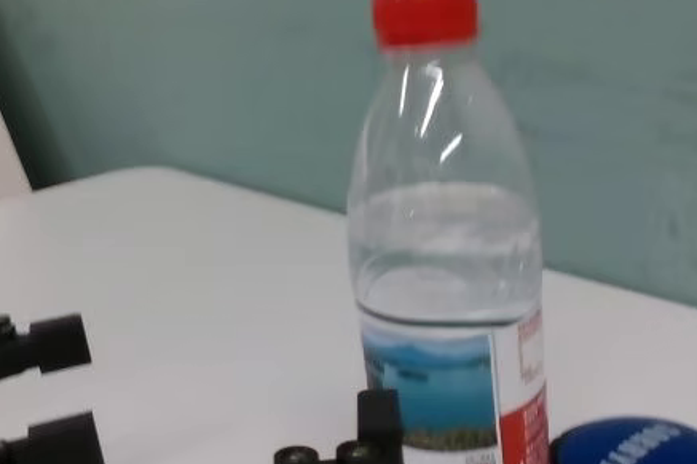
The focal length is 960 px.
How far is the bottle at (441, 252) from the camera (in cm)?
31.0
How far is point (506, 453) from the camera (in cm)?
31.6
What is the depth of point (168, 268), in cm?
74.5
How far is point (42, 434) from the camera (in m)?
0.272
